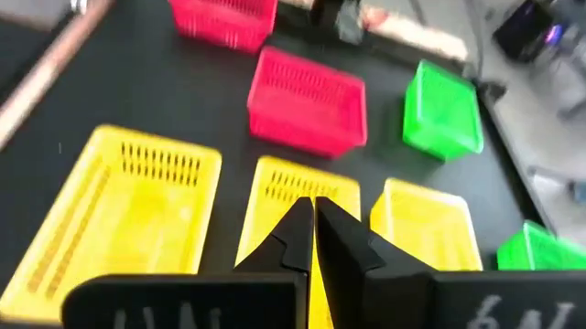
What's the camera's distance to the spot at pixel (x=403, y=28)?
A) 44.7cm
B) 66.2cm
B

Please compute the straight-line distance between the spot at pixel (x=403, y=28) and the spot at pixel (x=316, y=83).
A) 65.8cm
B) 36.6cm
B

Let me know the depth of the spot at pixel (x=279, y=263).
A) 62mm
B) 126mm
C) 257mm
A

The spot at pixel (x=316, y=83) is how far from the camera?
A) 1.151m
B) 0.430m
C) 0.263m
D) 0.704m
B

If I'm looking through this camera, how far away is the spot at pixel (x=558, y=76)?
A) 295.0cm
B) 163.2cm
A

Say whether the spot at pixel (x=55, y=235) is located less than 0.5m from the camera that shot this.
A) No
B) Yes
B

